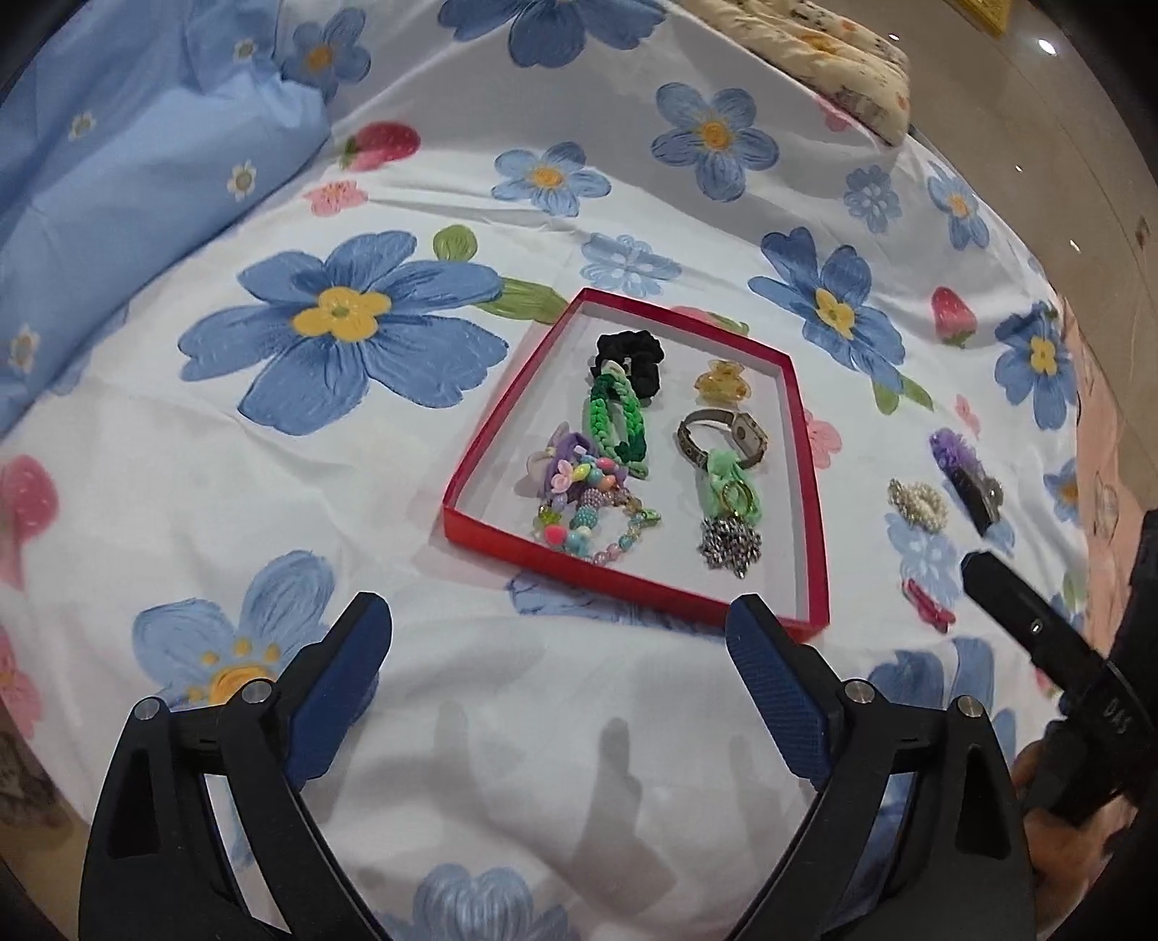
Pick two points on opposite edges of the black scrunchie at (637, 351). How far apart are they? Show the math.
Actual size ≈ 4.9 cm
Edge pixels: (597, 354), (657, 368)
Size in the image = √((657 - 597)² + (368 - 354)²) = 62 px
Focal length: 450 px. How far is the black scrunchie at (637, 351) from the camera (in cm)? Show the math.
Distance from the camera = focal length · actual size / size in the image = 450 · 4.9 / 62 = 35.6 cm
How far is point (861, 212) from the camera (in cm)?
46.6
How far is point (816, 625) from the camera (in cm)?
19.6
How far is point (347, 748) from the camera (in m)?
0.117
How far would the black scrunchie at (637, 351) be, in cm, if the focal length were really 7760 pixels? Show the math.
Distance from the camera = focal length · actual size / size in the image = 7760 · 4.9 / 62 = 613.3 cm
